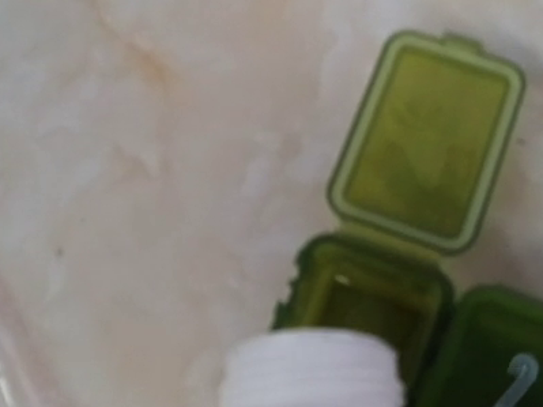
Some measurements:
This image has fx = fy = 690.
**Question:** Find the distance between point <408, 285> and the camera. Report lengths in mm.
**Answer:** 119 mm

**Question:** Depth estimate for point <55, 312>, please. Report lengths in mm.
**Answer:** 153 mm

**Question:** Which is farther from the spot the photo was taken from, point <355, 4> or point <383, 252>?
**Answer:** Point <355, 4>

**Question:** Depth estimate for point <423, 75>, please. Report lengths in mm.
**Answer:** 133 mm

**Question:** Point <325, 174> is how far from the camera? Report lengths in mm.
**Answer:** 150 mm

**Question:** Point <310, 142> is how far from the camera? Report lengths in mm.
**Answer:** 153 mm

